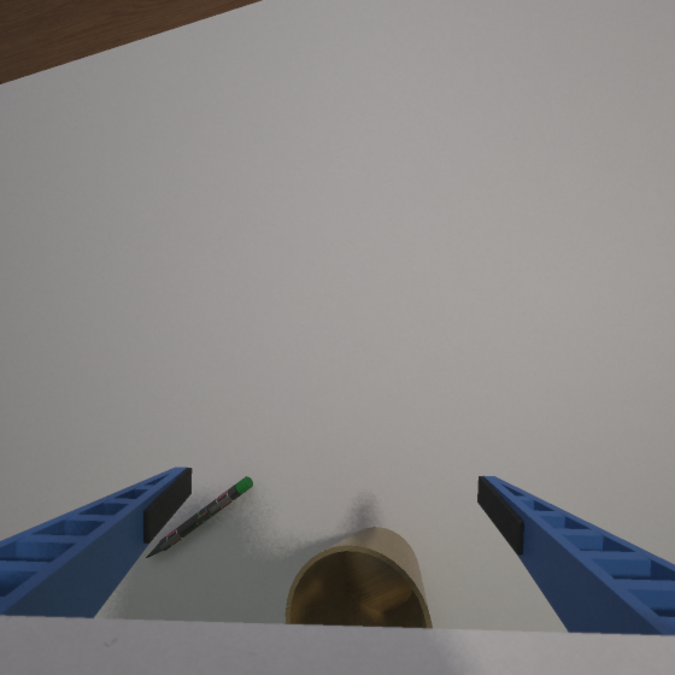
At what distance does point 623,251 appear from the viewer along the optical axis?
0.938 ft

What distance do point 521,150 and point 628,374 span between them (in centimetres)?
18.4

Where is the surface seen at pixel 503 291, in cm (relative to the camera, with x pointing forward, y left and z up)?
(30.4, -12.5, 3.5)

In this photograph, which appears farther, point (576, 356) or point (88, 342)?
point (88, 342)

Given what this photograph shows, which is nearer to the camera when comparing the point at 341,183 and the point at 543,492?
the point at 543,492

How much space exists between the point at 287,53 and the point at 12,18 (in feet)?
6.87

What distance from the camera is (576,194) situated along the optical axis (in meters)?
0.30

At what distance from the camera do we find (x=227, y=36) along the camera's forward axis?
1.343 feet

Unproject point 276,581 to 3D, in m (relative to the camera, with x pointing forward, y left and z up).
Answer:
(0.319, 0.048, -0.193)

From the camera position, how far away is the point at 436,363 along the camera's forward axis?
0.31 metres

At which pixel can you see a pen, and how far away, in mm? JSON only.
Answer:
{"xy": [203, 515], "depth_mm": 333}

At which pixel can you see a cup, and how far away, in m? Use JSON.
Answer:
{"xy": [361, 585], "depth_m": 0.298}

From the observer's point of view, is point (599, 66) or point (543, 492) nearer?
point (543, 492)

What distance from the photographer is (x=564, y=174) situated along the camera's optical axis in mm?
304

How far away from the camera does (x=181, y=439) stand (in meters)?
0.36

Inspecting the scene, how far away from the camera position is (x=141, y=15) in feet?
4.82

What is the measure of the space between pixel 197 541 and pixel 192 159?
354 mm

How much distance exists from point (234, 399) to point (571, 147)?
334 mm

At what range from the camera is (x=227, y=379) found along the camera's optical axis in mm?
356
